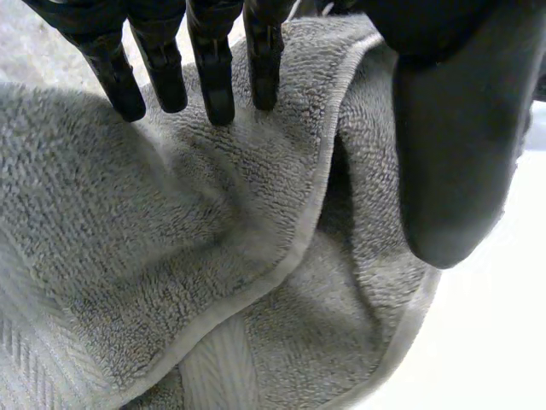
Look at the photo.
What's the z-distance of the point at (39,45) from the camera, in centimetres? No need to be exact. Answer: 55 centimetres
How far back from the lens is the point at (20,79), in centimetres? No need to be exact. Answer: 54 centimetres
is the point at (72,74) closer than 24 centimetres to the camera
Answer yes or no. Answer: no
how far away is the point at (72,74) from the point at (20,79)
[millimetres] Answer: 83 millimetres
